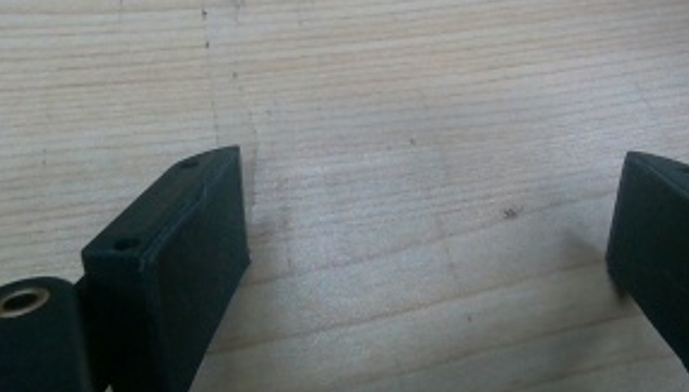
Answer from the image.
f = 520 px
farther of the spot at <390, 32> and the spot at <627, 299> = spot at <390, 32>
measured depth of the spot at <30, 258> (centimetres) = 11.3
depth to the spot at <486, 8> (centimetres) = 13.4
the spot at <627, 299> → the spot at <531, 18> length (centimetres) = 7.4
depth at the spot at <531, 18> (centimetres) = 13.2
sensor-to-spot at <663, 253> distance (centimetres) = 7.6
